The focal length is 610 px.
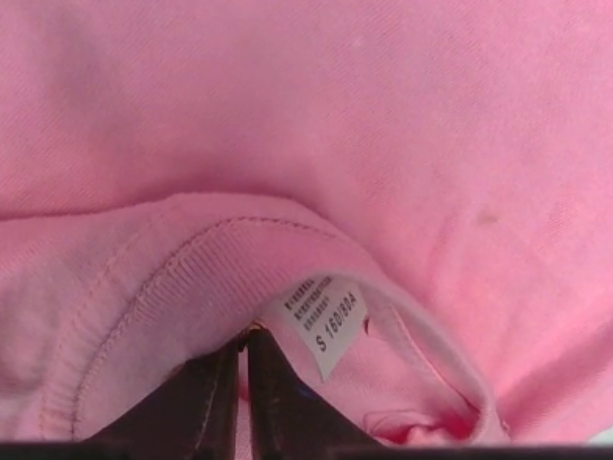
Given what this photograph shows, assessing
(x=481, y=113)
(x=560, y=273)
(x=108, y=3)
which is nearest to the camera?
(x=108, y=3)

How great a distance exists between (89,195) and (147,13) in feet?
0.132

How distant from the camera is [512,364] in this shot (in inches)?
6.73

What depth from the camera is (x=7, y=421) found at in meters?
0.119

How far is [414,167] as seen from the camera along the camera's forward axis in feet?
0.423

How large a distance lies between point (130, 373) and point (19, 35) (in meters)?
0.063

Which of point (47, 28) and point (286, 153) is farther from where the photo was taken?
point (286, 153)

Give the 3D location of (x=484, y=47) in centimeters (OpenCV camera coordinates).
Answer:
(3.2, -3.3, 11.5)

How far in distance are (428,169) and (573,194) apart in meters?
0.034

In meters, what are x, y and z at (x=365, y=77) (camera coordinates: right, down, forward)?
(0.011, -0.028, 0.116)

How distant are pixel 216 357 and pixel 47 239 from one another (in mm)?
37

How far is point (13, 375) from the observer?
0.354ft

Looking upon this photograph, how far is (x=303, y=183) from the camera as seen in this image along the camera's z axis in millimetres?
128

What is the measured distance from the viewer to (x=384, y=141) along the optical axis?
0.125 metres

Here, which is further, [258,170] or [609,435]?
[609,435]

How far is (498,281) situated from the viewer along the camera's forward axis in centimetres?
15.1

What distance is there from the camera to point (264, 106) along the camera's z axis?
11.7 centimetres

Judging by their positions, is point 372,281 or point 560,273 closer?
point 372,281

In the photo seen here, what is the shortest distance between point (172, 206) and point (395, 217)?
2.09 inches

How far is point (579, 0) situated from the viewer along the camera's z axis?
0.112 meters

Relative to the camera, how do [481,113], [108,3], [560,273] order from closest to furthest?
[108,3], [481,113], [560,273]

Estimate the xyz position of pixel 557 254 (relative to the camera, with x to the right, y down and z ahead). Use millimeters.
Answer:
(58, 6, 148)
